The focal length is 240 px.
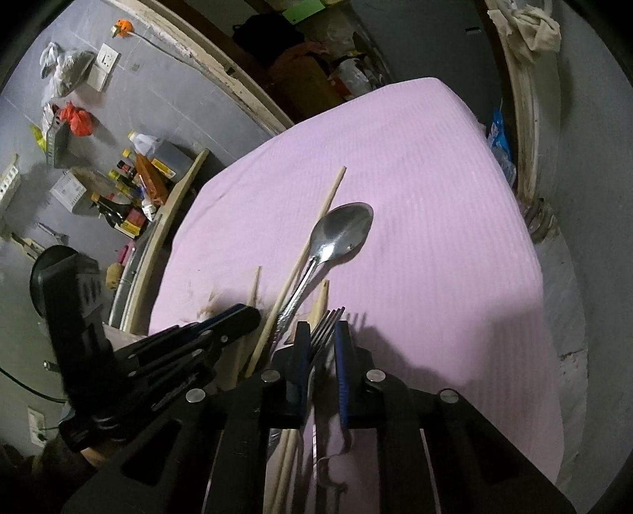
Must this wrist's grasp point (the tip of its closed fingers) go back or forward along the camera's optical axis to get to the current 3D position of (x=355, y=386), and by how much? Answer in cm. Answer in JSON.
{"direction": "back", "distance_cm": 5.2}

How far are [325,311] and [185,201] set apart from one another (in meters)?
0.650

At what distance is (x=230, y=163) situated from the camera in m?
0.712

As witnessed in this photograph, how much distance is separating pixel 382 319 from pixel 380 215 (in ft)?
0.235

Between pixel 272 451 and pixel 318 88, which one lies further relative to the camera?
pixel 318 88

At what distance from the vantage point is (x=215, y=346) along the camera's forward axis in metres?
0.142

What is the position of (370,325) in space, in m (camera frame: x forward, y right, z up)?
(0.132, 0.030, -0.033)

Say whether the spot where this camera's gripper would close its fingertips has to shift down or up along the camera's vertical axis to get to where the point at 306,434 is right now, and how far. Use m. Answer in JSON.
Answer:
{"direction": "down", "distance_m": 0.062}

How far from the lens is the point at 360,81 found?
3.605 feet

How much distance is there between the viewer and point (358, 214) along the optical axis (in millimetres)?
167

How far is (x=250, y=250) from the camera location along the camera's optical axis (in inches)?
8.88

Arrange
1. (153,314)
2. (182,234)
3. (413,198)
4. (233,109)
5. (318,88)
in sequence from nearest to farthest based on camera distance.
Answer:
(413,198) < (153,314) < (182,234) < (233,109) < (318,88)

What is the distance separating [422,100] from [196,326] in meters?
0.293

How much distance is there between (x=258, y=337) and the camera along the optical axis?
172 mm

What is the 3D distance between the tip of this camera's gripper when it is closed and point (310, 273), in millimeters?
50

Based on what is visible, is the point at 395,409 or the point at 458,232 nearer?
the point at 395,409

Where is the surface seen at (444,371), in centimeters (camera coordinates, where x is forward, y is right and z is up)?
(9.8, 6.1, -5.1)

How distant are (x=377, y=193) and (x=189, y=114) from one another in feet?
2.214

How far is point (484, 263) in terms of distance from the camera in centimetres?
10.8

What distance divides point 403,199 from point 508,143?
0.885 metres

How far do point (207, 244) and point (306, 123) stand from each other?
0.678 ft

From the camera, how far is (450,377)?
9.5cm

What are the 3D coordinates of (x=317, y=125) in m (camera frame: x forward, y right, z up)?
(0.267, -0.001, 0.176)

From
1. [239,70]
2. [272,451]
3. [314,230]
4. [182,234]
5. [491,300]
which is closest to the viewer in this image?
[491,300]

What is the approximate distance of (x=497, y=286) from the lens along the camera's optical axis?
9.9 centimetres

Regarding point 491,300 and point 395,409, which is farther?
point 491,300

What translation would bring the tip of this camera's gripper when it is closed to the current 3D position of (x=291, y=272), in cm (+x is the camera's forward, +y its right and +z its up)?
(5.2, -2.1, 3.2)
